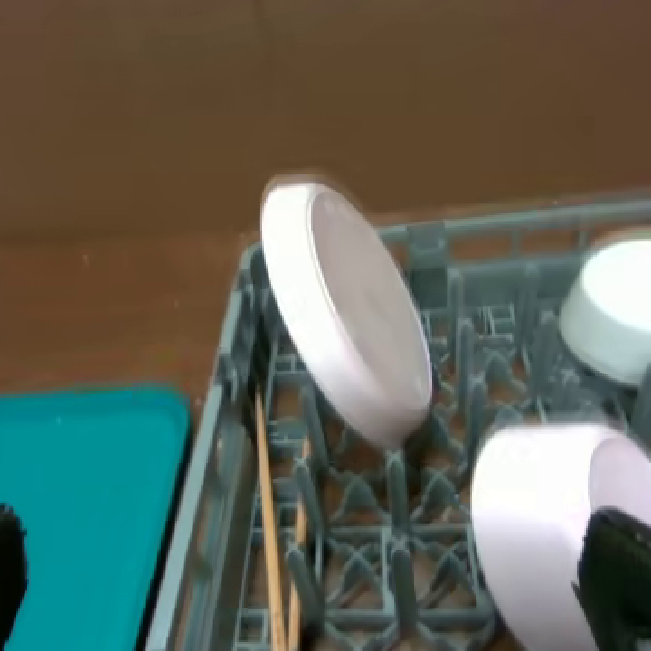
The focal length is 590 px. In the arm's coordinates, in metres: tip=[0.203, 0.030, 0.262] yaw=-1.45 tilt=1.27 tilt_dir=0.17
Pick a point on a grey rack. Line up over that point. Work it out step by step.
Grey rack: pixel (505, 230)
Where the gripper would land: below the image
Gap right in the image: about 0.130 m
Gap up in the image: about 0.347 m
Image right, in the arm's axes = (cos(yaw), sin(yaw)) = (cos(-1.45), sin(-1.45)) = (0.121, -0.993)
Image up, in the arm's axes = (-sin(yaw), cos(yaw)) = (0.993, 0.121)
Move = gap right * image right + gap up * image up = 0.130 * (0.121, -0.993) + 0.347 * (0.993, 0.121) = (0.360, -0.087) m
New position = tip + move = (0.203, 0.030) + (0.360, -0.087) = (0.563, -0.057) m
Length of the move = sqrt(0.360^2 + (-0.087)^2) = 0.370 m
Lined up already (within 0.02 m)? 0.370 >= 0.02, so no
